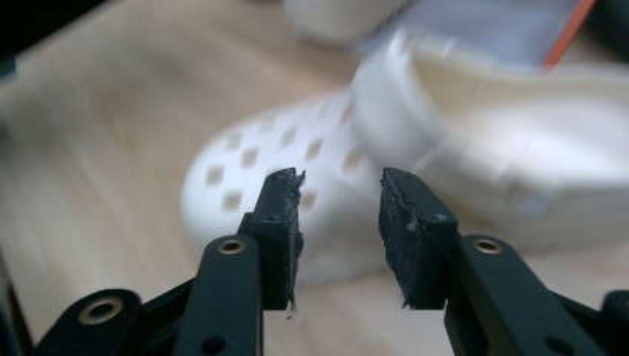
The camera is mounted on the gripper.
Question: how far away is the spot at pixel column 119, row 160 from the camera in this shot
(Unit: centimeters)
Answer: 27.2 centimeters, roughly.

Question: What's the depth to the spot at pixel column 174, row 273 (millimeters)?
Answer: Depth: 208 millimeters.

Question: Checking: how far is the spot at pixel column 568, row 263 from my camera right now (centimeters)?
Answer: Close to 16.6 centimeters.

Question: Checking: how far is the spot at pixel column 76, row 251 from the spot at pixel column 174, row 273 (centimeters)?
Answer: 8.6 centimeters

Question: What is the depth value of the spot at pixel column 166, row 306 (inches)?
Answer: Looks like 2.5 inches.

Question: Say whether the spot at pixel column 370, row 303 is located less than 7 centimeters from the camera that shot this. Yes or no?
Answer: no

